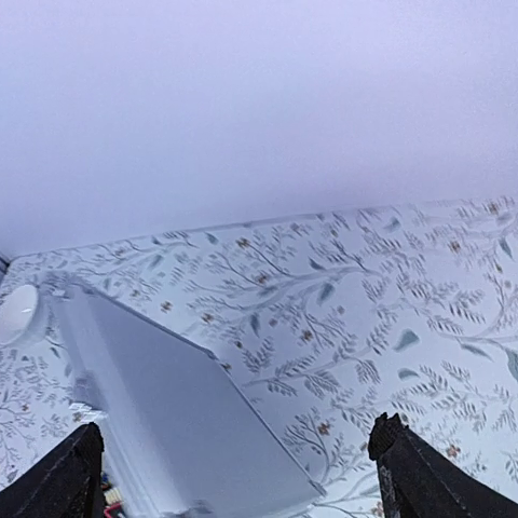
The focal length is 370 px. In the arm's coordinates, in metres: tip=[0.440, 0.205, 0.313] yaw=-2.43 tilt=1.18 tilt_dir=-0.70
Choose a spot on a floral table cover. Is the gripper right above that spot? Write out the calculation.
Floral table cover: at (432, 312)
Spot straight below the gripper: (343, 491)
Offset right in the image ~ 0.131 m
Offset up in the image ~ 0.173 m
Image right, in the arm's axes = (cos(yaw), sin(yaw)) = (cos(-2.43), sin(-2.43)) = (-0.757, -0.653)
Image up, in the arm's axes = (-sin(yaw), cos(yaw)) = (0.653, -0.757)
Move = offset right * image right + offset up * image up = 0.131 * (-0.757, -0.653) + 0.173 * (0.653, -0.757) = (0.014, -0.217) m
Goal = tip + move = (0.440, 0.205) + (0.014, -0.217) = (0.454, -0.012) m
Length of the move = sqrt(0.014**2 + (-0.217)**2) = 0.217 m
Lined up (within 0.02 m)? 0.217 >= 0.02, so no
